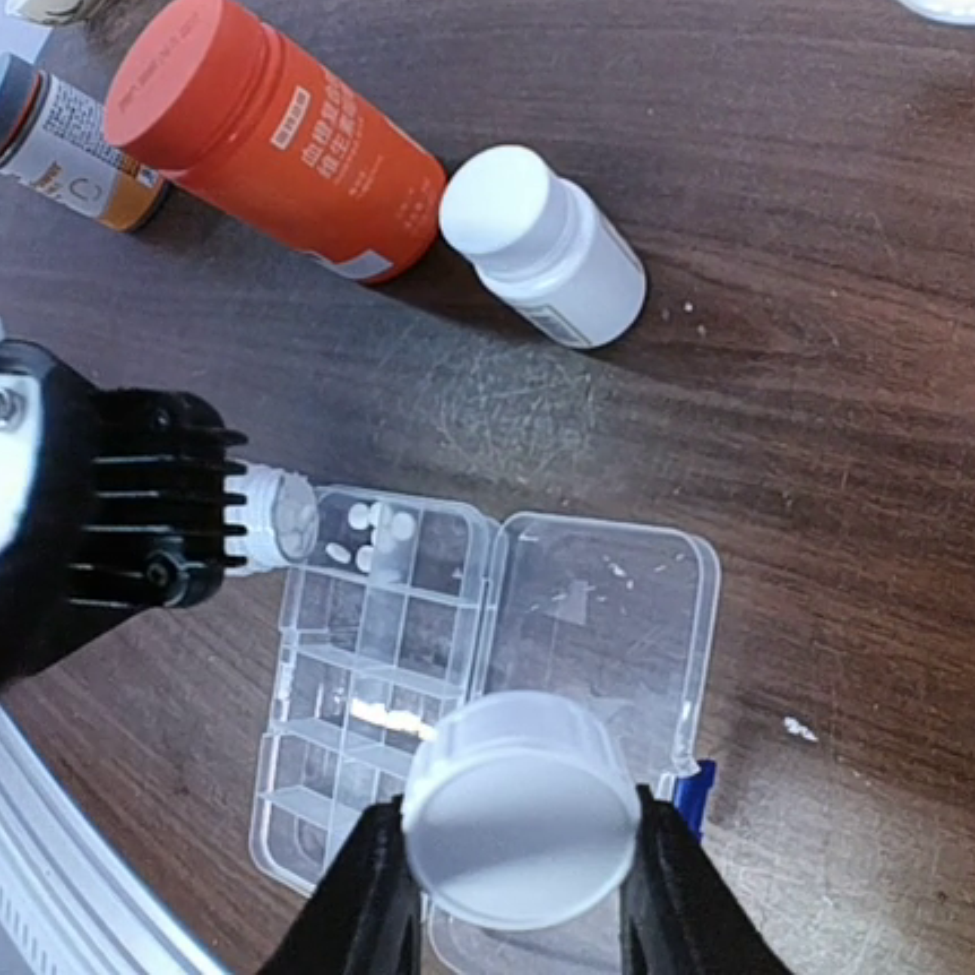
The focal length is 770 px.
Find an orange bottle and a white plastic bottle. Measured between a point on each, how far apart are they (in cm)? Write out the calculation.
Orange bottle: at (218, 102), depth: about 17.2 cm
White plastic bottle: at (550, 256), depth: about 17.2 cm
Offset in the image plane: about 9.3 cm
Depth offset = 17.2 - 17.2 = 0.0 cm
Straight-line distance = sqrt(offset in the image plane^2 + depth offset^2) = sqrt(9.3^2 + 0.0^2) = 9.3 cm
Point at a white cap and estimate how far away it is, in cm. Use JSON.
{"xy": [521, 804], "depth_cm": 8.0}
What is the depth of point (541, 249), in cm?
16.8
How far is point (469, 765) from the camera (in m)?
0.079
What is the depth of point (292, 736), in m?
0.230
